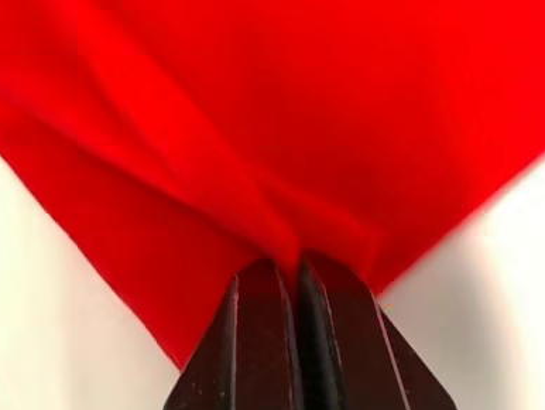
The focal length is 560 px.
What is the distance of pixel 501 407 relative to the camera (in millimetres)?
102

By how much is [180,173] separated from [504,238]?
0.196 ft

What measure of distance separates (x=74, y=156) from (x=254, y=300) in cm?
6.4

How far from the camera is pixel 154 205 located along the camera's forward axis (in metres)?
0.107

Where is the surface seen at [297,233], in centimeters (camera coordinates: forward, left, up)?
(9.5, -0.4, -0.5)

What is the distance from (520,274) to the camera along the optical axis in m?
0.101

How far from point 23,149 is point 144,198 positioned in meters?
0.038

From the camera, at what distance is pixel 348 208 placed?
0.318 ft

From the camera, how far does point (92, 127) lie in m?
0.113

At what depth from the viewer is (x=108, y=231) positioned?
0.371 feet

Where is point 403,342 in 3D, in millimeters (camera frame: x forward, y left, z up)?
(69, -16, -17)

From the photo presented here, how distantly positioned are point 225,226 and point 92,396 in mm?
56

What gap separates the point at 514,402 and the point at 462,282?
0.024 metres

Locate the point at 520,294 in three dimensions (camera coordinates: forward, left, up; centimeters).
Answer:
(10.1, -4.5, -1.6)

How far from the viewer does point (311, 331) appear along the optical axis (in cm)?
7.3

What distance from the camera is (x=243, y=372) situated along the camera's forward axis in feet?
0.203

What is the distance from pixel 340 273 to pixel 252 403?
0.028 meters

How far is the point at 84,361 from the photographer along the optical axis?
4.81 inches
